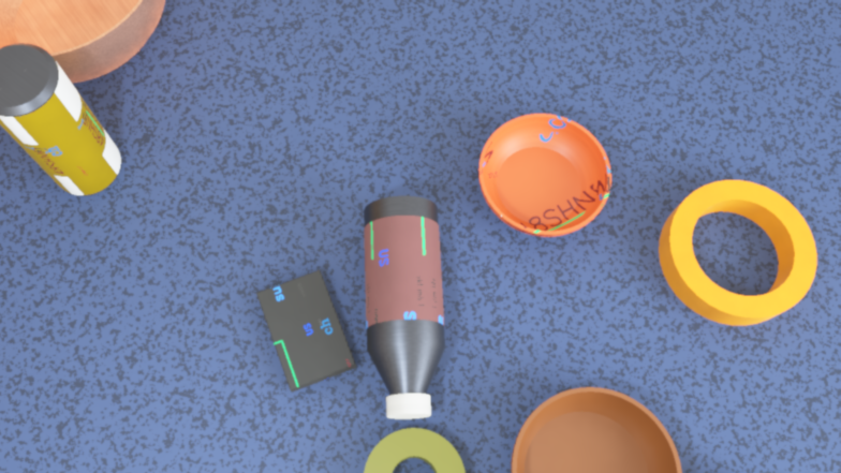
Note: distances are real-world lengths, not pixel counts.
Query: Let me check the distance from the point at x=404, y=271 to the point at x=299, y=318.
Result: 3.5 in
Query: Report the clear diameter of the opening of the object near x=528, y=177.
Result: 3.7 in
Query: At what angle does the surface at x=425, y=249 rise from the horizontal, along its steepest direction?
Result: 34 degrees
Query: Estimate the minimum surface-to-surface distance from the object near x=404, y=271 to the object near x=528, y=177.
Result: 1.5 in
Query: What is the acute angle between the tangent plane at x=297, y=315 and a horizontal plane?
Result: 0 degrees
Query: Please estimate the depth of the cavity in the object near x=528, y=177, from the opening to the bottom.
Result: 0.9 in
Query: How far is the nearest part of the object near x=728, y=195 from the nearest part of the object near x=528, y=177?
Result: 2.1 in
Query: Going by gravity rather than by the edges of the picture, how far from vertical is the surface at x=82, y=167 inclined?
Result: 0 degrees
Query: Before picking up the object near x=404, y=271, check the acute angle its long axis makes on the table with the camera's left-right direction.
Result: 87 degrees
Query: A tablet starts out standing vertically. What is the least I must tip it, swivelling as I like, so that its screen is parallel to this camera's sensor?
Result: 70 degrees
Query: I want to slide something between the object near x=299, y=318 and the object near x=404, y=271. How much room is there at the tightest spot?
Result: 0.5 in
